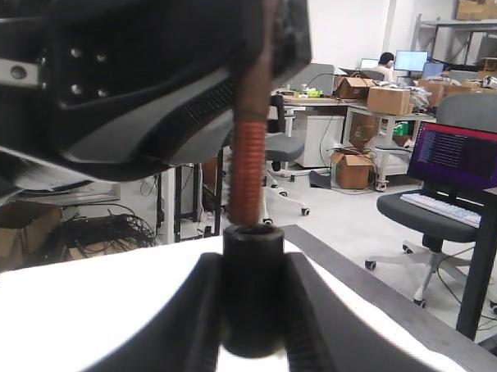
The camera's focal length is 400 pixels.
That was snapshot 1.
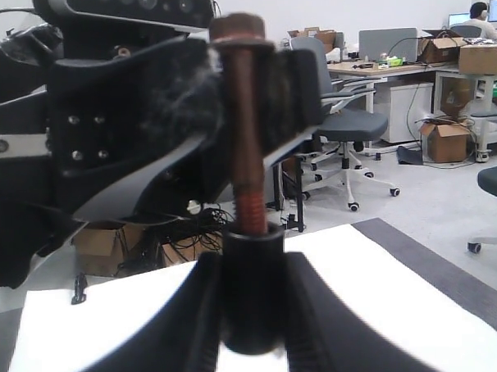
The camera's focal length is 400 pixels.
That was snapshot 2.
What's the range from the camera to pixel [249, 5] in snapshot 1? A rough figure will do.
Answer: I'd say 0.1 metres.
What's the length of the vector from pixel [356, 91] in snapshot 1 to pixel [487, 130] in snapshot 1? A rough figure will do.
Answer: Around 1.8 metres, point to point.
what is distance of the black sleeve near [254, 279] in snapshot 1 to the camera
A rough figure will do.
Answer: 0.1 metres.
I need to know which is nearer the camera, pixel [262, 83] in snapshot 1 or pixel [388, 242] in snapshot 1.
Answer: pixel [262, 83] in snapshot 1
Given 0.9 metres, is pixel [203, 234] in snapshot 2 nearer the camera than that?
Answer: No
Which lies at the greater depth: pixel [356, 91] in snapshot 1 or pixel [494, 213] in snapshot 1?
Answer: Pixel [356, 91] in snapshot 1, it's more distant.
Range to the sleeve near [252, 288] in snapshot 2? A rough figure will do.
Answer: It's roughly 0.1 metres from the lens.
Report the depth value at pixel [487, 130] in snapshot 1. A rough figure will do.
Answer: Around 2.0 metres.
